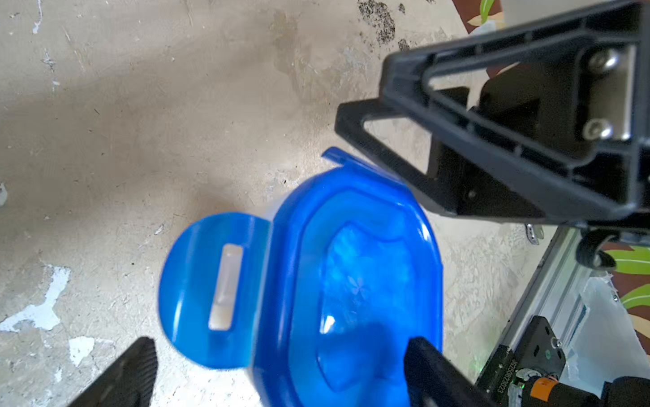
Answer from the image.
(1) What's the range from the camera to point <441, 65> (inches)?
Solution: About 4.2 inches
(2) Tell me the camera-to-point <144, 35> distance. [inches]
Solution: About 8.1 inches
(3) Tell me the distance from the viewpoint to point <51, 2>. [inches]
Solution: About 6.8 inches
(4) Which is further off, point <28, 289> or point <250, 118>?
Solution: Point <250, 118>
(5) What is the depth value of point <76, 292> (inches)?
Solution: About 6.7 inches
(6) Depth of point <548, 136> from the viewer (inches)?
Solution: About 4.5 inches
